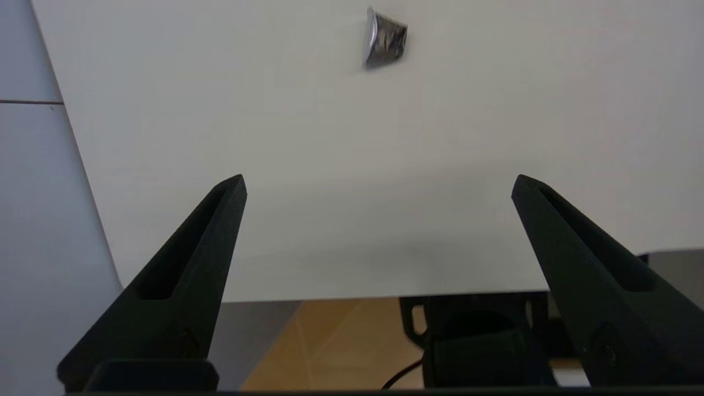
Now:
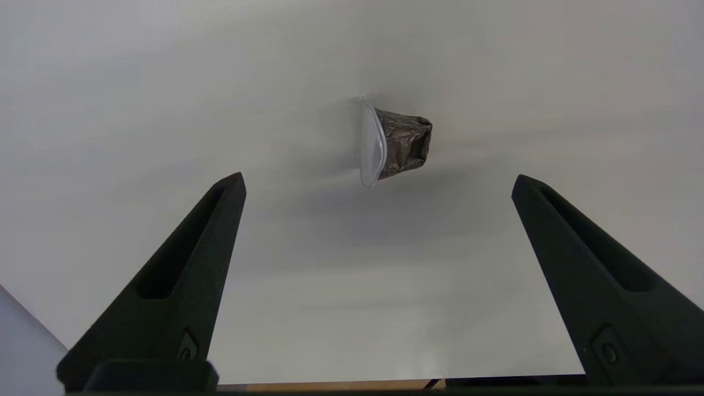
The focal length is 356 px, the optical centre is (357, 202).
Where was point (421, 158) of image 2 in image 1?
[400, 47]
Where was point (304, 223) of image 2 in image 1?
[322, 117]
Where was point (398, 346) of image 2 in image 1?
[383, 247]
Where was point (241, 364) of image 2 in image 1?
[249, 269]
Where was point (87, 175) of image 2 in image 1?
[185, 78]
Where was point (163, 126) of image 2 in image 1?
[244, 41]
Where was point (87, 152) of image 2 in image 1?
[191, 60]
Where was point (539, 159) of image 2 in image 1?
[483, 63]
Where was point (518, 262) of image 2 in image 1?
[476, 153]
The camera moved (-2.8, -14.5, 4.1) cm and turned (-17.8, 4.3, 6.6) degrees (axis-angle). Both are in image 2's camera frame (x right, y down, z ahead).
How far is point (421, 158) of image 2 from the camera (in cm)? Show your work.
Match in image 1: (400, 47)
Lens distortion: small
Corrected for the turn = (400, 47) rotated by (17.8, -4.3, -6.6) degrees = (350, -113)
Parallax in y = -113 - 158 = -271 px
Pixels from centre = -113 - 202 = -315 px
Depth = (focal length * move down - pixels from centre * move ahead) / parallax = (356 * (-14.5) - (-315) * 4.1) / (-271) = (-5162 - (-1291.5)) / (-271) = -3870.5 / (-271) = 14.3 cm
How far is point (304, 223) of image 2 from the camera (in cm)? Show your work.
Match in image 1: (322, 117)
Lens distortion: small
Corrected for the turn = (322, 117) rotated by (17.8, -4.3, -6.6) degrees = (270, -8)
Parallax in y = -8 - 223 = -231 px
Pixels from centre = -8 - 202 = -210 px
Depth = (focal length * move down - pixels from centre * move ahead) / parallax = (356 * (-14.5) - (-210) * 4.1) / (-231) = (-5162 - (-861)) / (-231) = -4301 / (-231) = 18.6 cm
